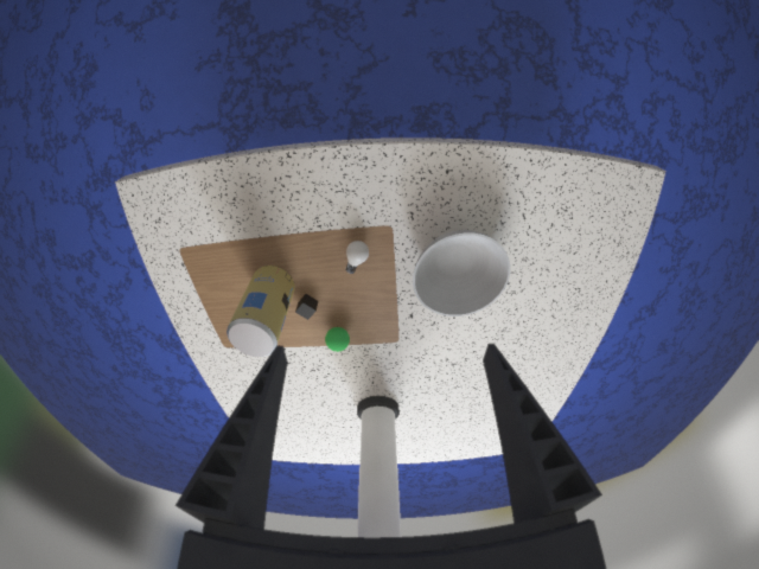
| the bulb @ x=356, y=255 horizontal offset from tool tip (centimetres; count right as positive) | -2.9 |
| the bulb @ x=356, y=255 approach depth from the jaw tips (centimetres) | 24.8 |
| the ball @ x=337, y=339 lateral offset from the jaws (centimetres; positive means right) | -6.5 |
